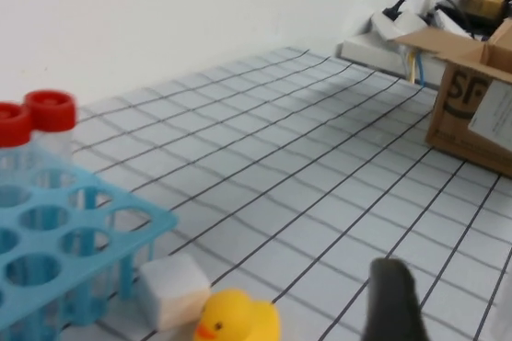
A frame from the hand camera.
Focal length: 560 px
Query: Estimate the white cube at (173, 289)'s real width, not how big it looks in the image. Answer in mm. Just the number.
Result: 46
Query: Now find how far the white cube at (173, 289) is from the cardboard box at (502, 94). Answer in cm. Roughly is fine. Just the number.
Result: 41
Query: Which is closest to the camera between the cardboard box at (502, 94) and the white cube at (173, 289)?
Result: white cube
